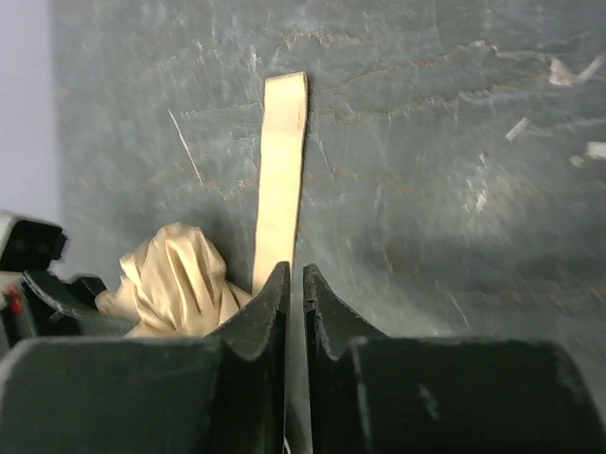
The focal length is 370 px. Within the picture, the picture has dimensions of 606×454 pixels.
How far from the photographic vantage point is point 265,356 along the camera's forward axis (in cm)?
7.2

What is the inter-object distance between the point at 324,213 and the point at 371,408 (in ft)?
0.451

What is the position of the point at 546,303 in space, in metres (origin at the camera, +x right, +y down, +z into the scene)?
(0.074, 0.022, 0.110)

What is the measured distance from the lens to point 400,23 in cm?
13.3

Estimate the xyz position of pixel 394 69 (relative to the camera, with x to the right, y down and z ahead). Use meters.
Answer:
(0.034, -0.059, 0.137)

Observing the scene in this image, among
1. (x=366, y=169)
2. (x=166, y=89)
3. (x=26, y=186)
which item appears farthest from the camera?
(x=26, y=186)

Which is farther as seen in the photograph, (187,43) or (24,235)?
(24,235)

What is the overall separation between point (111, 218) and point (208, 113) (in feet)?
0.739

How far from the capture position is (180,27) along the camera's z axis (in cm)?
24.4

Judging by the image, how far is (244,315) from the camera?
9.3 centimetres

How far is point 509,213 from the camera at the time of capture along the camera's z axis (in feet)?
0.376

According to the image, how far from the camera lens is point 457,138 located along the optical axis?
12.3 cm

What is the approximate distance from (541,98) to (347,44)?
0.255 feet

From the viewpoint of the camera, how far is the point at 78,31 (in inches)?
15.77

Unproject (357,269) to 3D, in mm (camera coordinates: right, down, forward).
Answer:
(24, 18, 161)

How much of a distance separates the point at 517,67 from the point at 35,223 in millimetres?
315

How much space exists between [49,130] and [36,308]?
42.4cm

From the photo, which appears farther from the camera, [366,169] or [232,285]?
[232,285]

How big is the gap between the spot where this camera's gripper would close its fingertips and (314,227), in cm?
3.3

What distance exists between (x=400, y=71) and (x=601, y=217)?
0.261 feet

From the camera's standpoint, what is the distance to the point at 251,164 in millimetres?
206

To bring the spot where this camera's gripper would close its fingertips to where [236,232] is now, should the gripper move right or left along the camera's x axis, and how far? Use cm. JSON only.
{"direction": "left", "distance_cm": 3.7}

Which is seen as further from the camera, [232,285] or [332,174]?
[232,285]

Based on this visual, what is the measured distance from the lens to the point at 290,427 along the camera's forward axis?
208 mm

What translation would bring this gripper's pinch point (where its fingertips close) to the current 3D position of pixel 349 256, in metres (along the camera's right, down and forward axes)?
(0.023, -0.005, 0.013)

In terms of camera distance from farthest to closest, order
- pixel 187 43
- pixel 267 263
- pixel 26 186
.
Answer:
1. pixel 26 186
2. pixel 187 43
3. pixel 267 263

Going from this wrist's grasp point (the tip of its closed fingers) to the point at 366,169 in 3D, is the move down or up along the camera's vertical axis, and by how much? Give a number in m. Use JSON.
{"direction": "up", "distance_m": 0.041}
